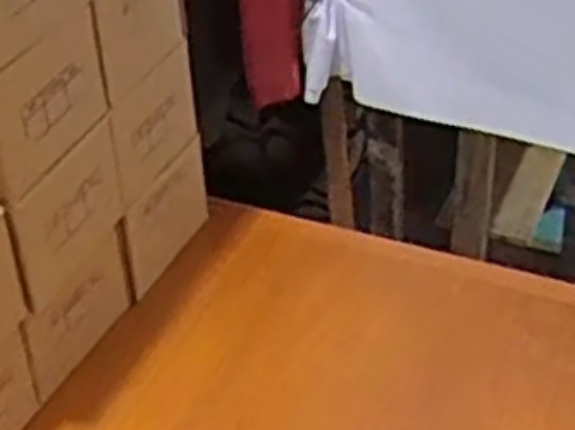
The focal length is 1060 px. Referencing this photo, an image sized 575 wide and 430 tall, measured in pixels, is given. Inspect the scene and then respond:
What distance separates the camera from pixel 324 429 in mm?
794

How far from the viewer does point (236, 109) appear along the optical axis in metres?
2.080

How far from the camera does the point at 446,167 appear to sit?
184.9 centimetres

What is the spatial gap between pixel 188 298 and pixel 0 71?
314mm

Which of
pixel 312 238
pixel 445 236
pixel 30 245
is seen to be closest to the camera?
pixel 30 245

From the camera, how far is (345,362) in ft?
2.771

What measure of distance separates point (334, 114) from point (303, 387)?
53.0cm

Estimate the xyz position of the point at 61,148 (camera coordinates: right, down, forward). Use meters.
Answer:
(-0.166, -0.049, 0.767)

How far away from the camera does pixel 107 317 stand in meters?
0.887

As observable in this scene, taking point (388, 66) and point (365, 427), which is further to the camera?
point (388, 66)

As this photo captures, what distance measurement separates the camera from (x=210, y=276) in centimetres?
94.4

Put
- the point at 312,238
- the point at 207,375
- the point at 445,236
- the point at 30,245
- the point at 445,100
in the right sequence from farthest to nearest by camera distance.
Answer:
1. the point at 445,236
2. the point at 445,100
3. the point at 312,238
4. the point at 207,375
5. the point at 30,245

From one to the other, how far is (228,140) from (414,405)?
54.05 inches

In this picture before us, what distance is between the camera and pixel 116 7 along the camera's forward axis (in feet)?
2.620

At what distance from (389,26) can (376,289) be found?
0.495 meters

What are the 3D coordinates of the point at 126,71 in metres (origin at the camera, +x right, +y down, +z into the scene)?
(-0.127, -0.113, 0.830)

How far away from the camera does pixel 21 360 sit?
2.602 feet

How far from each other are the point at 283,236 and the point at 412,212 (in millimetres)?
1003

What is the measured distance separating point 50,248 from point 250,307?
19.0 cm

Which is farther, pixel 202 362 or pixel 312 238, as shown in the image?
pixel 312 238

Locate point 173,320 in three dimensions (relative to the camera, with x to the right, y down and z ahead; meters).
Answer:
(-0.099, 0.091, 0.907)

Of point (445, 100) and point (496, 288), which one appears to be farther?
point (445, 100)

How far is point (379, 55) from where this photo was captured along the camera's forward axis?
126.9 centimetres
